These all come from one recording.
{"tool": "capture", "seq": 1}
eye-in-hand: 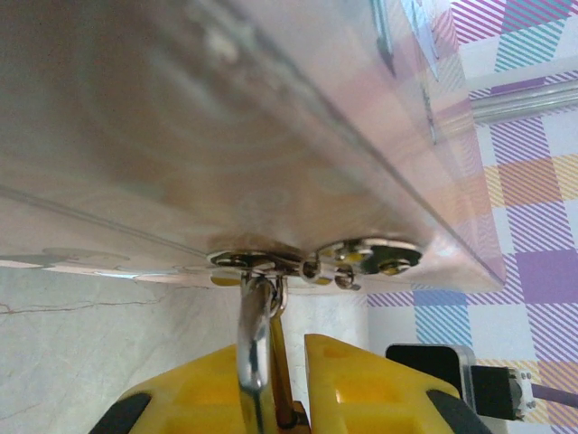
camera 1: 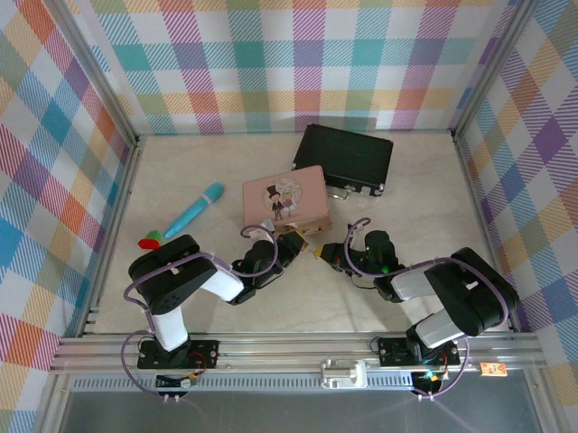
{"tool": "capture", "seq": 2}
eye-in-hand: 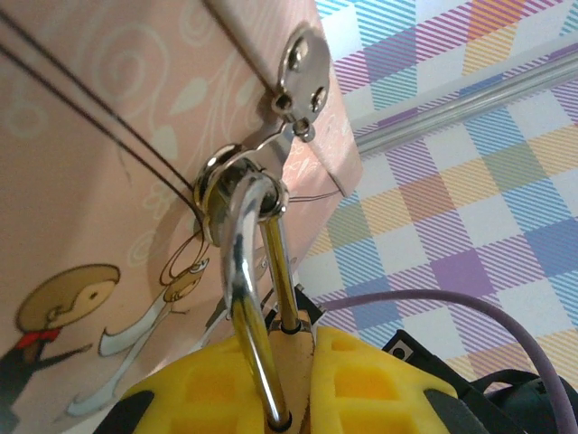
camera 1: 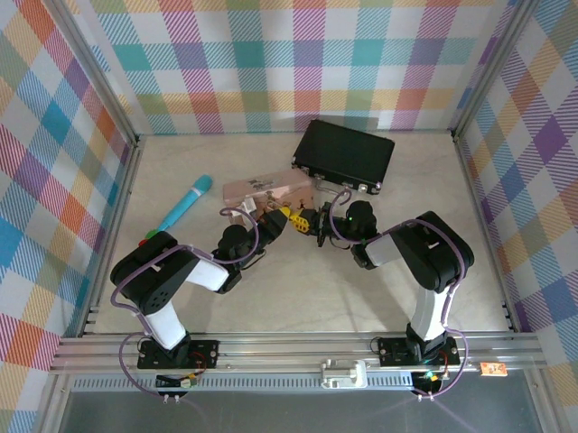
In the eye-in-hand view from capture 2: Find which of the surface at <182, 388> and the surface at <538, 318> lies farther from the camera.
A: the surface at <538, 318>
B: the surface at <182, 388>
A: the surface at <538, 318>
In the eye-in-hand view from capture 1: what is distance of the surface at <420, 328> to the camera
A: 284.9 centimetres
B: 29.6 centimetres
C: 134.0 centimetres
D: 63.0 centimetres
D: 63.0 centimetres
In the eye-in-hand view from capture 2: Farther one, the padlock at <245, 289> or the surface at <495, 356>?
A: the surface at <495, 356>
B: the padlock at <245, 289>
A: the surface at <495, 356>
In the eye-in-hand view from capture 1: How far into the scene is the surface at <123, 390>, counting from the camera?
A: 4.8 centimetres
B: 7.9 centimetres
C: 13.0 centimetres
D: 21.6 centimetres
C: 13.0 centimetres
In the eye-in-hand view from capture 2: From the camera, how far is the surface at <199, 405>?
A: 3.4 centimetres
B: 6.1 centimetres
B: 6.1 centimetres
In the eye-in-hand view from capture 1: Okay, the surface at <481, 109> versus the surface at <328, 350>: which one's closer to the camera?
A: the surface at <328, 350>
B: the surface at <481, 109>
A: the surface at <328, 350>
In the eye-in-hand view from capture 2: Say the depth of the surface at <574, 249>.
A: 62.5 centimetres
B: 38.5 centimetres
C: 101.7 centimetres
A: 62.5 centimetres
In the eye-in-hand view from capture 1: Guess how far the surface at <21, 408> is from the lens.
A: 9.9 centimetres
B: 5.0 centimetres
A: 9.9 centimetres
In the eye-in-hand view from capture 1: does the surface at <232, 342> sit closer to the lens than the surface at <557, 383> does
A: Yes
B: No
A: Yes
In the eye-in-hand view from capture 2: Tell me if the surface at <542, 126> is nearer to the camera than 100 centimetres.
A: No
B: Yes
B: Yes
